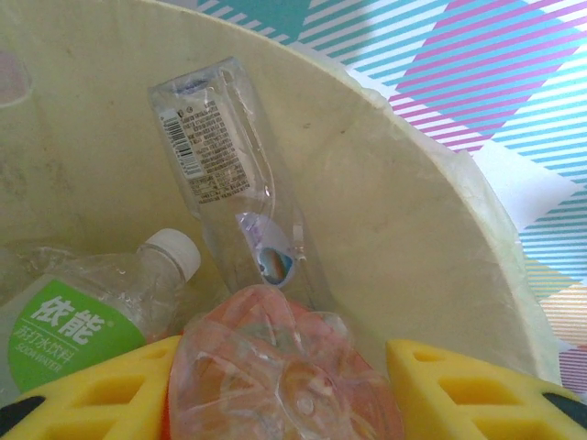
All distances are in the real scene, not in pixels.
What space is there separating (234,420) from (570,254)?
387 millimetres

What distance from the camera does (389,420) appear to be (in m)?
0.082

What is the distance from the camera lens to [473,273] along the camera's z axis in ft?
0.438

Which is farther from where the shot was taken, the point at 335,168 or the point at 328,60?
the point at 328,60

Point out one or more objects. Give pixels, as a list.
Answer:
- crushed orange bottle [285, 379]
- green-label bottle [83, 321]
- clear bottle [225, 175]

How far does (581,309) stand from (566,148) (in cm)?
21.2

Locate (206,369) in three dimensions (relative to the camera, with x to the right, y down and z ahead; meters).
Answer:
(-0.017, 0.031, 0.074)

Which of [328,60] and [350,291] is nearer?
[350,291]

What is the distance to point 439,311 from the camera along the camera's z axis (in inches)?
5.72

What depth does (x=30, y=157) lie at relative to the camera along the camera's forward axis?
0.193 meters

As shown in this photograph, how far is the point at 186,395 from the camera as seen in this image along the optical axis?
70 millimetres

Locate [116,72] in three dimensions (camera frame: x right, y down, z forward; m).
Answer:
(-0.087, -0.075, 0.180)

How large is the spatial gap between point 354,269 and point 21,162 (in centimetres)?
18.8

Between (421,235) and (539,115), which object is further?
(539,115)

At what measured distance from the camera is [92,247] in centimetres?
26.3

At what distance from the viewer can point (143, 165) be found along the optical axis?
22.6 centimetres

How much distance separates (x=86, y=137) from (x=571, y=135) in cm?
33.0

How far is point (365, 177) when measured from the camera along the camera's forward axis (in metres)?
0.176
